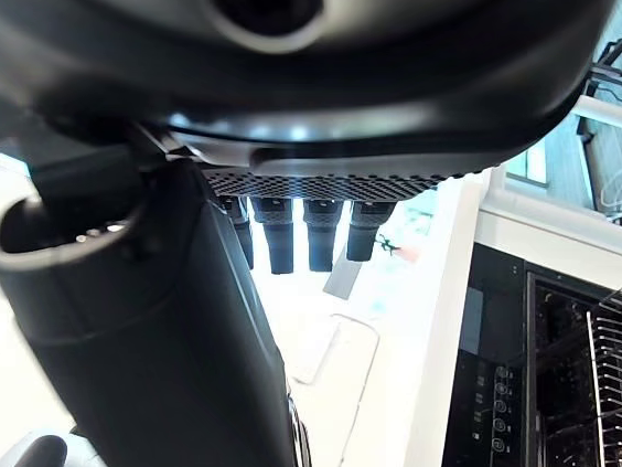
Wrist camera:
**Question:** Please report the distance between the lens and pixel (211,358). (Unit: centimeters)
**Answer:** 5.4 centimeters.

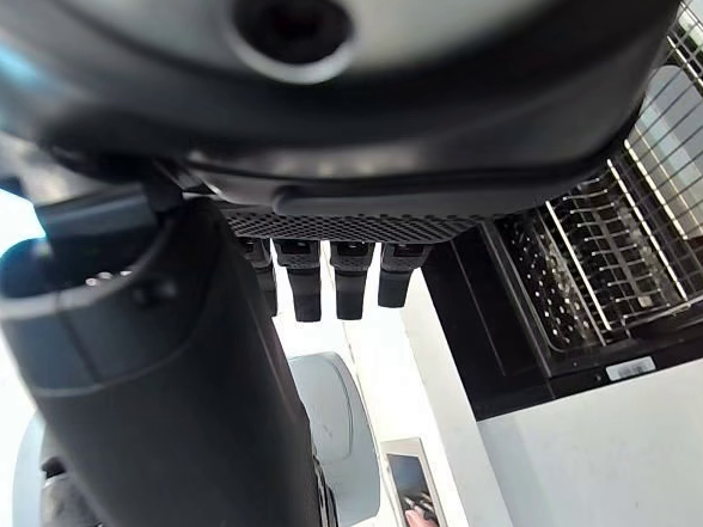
**Question:** Please report the distance between the lens and pixel (491,183). (Unit: centimeters)
**Answer:** 6.0 centimeters.

